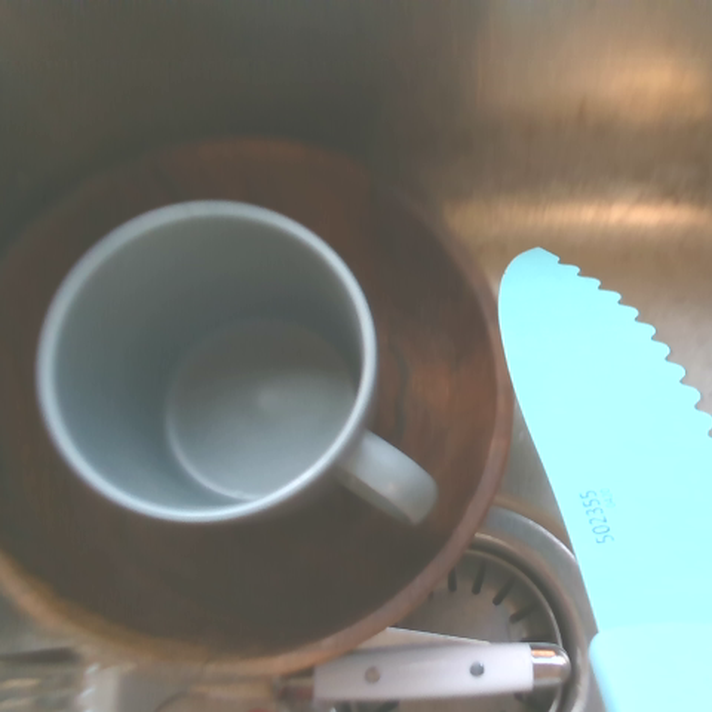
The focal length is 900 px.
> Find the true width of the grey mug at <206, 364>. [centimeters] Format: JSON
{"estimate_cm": 9.3}
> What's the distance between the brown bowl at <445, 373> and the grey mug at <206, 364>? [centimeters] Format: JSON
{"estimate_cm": 8.4}
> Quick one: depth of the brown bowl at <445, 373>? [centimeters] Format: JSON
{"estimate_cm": 32.6}
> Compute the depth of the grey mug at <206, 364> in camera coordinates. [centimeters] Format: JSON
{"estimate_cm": 31.9}
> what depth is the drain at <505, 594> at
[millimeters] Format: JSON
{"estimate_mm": 329}
